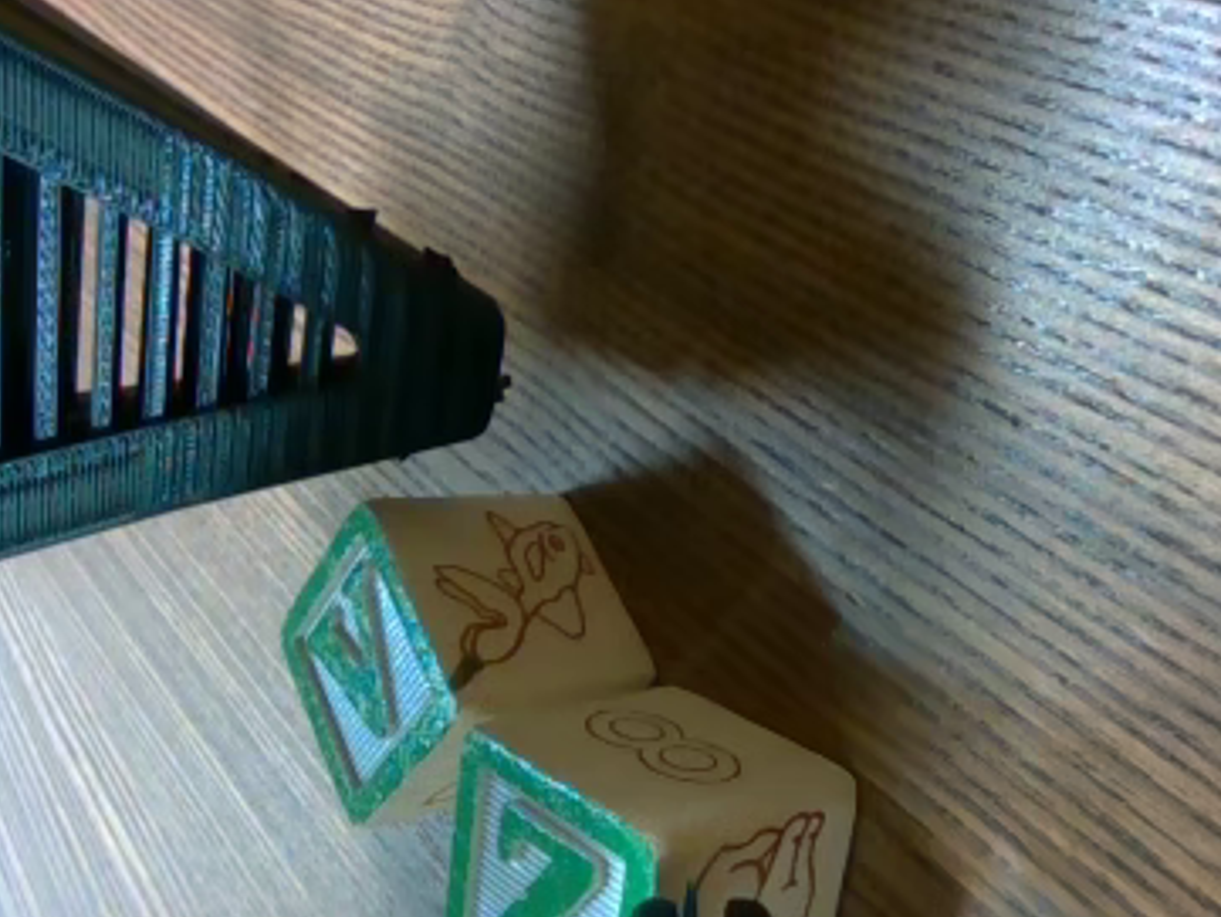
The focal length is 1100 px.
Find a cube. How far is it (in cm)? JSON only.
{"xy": [454, 620], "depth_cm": 12.2}
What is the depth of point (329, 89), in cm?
18.0
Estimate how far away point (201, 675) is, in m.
0.227
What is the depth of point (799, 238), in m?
0.118
